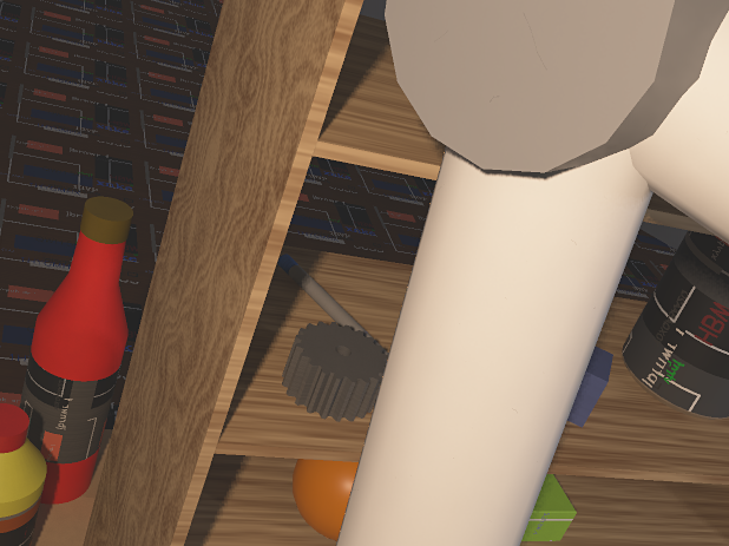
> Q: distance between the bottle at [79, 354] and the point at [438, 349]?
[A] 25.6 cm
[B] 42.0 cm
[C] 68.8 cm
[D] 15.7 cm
[B] 42.0 cm
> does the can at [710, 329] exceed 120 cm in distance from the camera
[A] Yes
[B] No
[B] No
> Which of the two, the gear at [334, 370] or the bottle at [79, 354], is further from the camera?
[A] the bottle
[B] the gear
[A] the bottle
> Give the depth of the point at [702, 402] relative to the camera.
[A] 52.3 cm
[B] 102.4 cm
[A] 52.3 cm
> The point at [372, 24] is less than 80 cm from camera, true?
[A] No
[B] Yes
[B] Yes
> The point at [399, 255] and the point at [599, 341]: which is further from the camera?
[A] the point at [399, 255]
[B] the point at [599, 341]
[A] the point at [399, 255]
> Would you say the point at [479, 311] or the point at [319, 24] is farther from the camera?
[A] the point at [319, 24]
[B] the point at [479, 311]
[A] the point at [319, 24]
